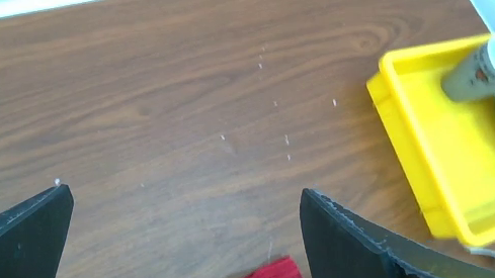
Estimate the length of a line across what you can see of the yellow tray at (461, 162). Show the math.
Physical span ~ 25.3 cm
Opposite edges: (423, 46), (483, 244)
Span in the image = sqrt((483 - 423)**2 + (244 - 46)**2) = 207 px
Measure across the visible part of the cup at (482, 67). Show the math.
Physical span ~ 6.7 cm
Opposite edges: (476, 49), (492, 96)
Span in the image = sqrt((492 - 476)**2 + (96 - 49)**2) = 50 px
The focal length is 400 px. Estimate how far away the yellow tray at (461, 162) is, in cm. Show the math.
Distance from the camera = focal length * physical span / span in the image = 400 * 25.3 / 207 = 48.9 cm
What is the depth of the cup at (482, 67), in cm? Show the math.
Distance from the camera = focal length * physical span / span in the image = 400 * 6.7 / 50 = 53.6 cm
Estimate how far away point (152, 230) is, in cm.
41.5
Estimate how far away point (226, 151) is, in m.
0.465
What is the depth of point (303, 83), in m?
0.524
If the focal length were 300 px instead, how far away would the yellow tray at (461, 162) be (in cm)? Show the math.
Distance from the camera = focal length * physical span / span in the image = 300 * 25.3 / 207 = 36.7 cm
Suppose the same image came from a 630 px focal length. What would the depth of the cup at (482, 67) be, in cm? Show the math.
Distance from the camera = focal length * physical span / span in the image = 630 * 6.7 / 50 = 84.4 cm
